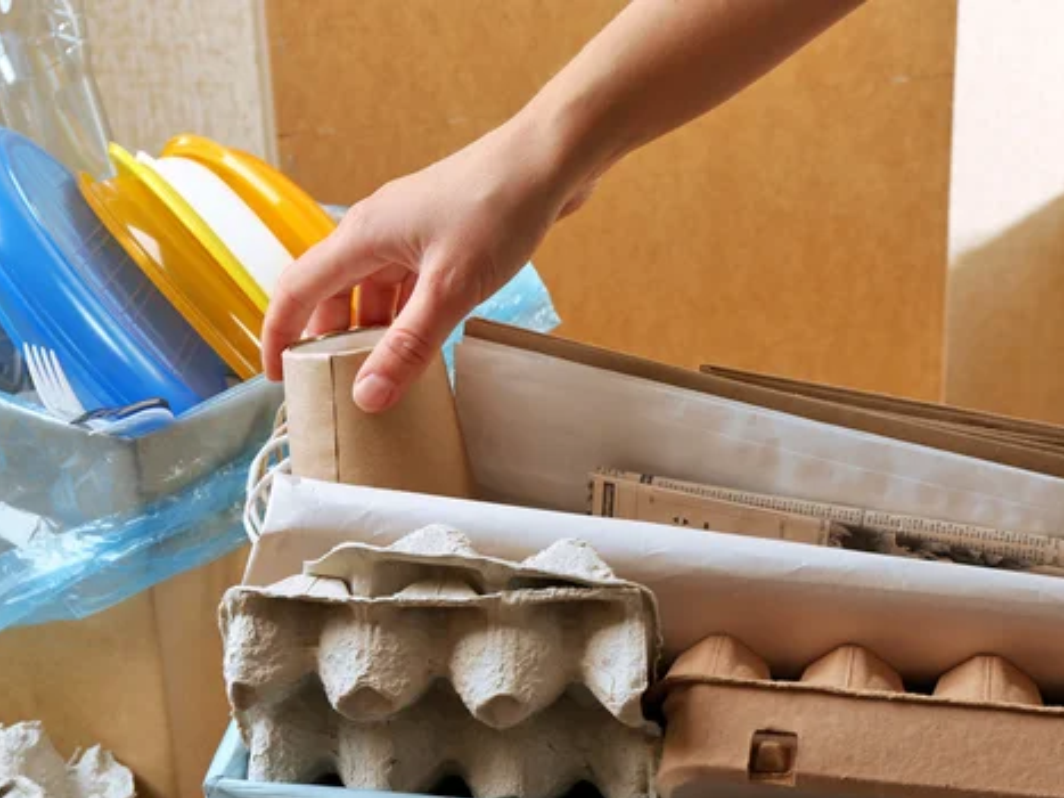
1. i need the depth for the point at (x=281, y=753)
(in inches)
28 inches
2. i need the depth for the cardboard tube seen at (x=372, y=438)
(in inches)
32 inches
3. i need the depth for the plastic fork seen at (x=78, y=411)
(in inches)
41 inches
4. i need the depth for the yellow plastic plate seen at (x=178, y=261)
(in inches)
42 inches
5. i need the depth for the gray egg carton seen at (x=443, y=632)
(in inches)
28 inches
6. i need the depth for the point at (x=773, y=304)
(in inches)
59 inches
